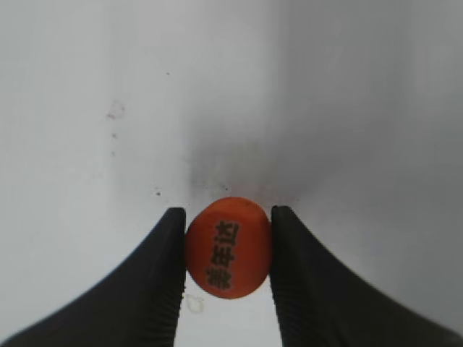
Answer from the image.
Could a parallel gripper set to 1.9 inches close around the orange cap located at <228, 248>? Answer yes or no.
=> yes
